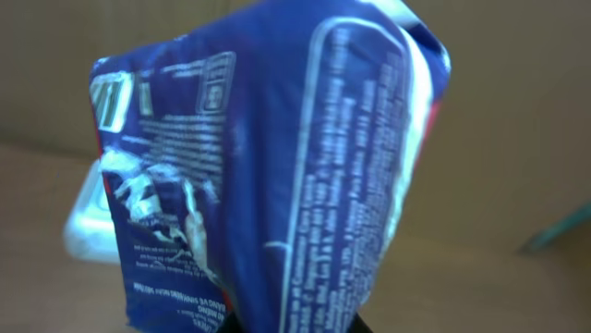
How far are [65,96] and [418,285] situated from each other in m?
0.62

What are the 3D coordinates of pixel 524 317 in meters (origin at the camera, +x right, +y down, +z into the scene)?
(0.385, 0.252, 0.491)

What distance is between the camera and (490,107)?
16.39 inches

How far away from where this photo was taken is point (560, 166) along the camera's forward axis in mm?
481

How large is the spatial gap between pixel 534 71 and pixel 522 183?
221mm

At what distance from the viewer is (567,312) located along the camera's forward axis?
521mm

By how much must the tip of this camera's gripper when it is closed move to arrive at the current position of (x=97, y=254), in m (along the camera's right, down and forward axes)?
(-0.260, 0.085, 0.301)

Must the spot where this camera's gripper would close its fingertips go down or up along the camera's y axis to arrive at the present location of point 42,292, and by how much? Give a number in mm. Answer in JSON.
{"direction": "down", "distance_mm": 117}

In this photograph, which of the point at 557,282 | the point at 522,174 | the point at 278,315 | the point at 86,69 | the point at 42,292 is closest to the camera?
the point at 278,315

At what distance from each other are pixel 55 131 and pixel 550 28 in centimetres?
70.2

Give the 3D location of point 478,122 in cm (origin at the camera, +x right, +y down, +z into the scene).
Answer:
(27.2, -6.2, 43.5)

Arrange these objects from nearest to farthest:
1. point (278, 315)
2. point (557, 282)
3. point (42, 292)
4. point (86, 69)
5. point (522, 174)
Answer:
point (278, 315) < point (42, 292) < point (86, 69) < point (522, 174) < point (557, 282)

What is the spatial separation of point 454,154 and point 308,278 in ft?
1.61

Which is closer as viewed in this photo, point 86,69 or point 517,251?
point 86,69

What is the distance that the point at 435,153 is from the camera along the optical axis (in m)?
0.48

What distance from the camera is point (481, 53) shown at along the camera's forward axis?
36.5 cm

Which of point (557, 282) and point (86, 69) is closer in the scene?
point (86, 69)

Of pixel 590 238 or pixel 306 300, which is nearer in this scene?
pixel 306 300

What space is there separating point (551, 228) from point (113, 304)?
0.76 metres

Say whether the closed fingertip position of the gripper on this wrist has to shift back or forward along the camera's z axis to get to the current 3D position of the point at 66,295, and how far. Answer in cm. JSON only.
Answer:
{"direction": "forward", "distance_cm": 26.2}

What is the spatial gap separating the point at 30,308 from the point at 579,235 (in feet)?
2.97

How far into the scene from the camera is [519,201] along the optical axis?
53.8 cm

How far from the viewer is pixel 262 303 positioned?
0.06 meters

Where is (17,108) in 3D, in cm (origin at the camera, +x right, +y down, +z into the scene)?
(-42.0, -8.6, 45.2)

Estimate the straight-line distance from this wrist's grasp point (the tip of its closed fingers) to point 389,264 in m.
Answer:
0.46

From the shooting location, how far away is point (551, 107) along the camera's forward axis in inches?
16.12

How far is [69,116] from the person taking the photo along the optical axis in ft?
1.50
